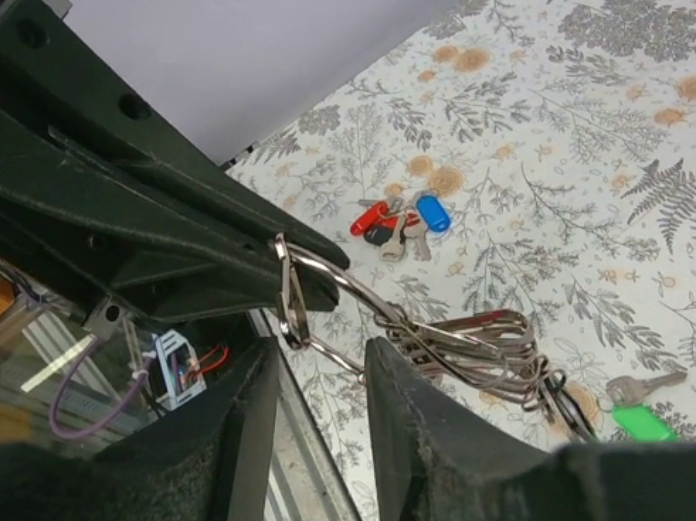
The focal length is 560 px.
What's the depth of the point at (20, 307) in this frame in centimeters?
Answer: 77.7 cm
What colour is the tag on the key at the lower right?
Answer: Green
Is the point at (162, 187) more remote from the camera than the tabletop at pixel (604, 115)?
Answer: No
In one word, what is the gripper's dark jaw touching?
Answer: Metal
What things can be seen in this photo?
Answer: Gripper fingers, metal wire loops, keys with tags, patterned tablecloth
